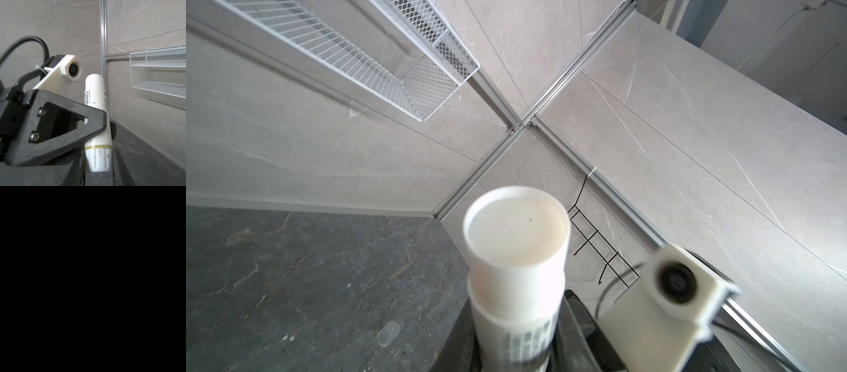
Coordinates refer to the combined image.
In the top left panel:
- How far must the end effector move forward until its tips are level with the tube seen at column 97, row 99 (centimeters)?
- Something like 2.8cm.
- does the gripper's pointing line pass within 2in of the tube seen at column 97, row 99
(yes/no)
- yes
